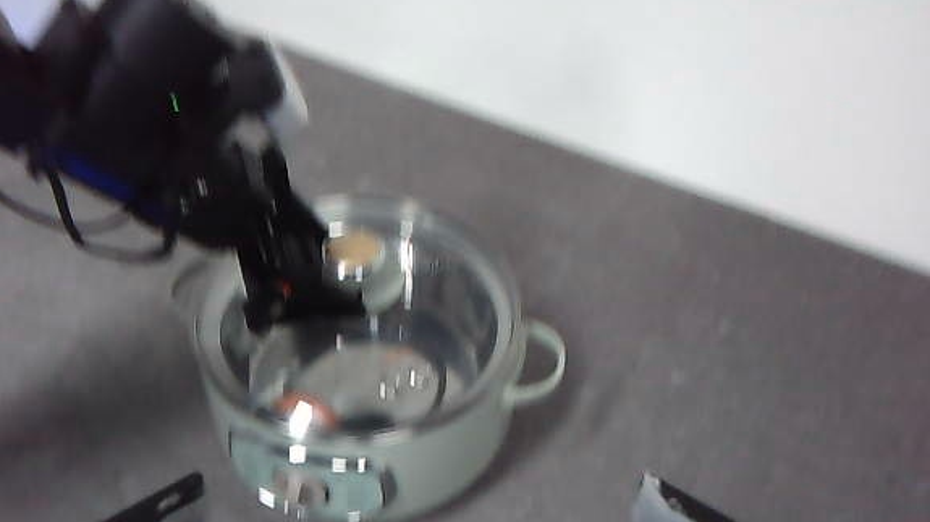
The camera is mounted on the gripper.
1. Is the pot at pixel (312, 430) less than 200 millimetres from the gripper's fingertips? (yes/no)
No.
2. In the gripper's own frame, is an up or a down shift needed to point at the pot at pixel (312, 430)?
Down.
